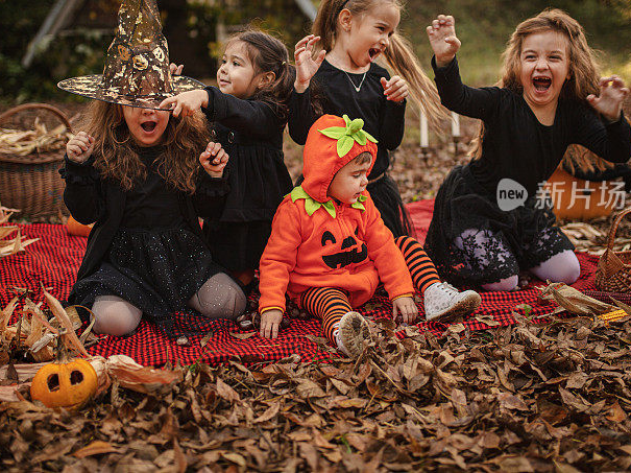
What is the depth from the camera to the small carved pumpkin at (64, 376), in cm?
258.2
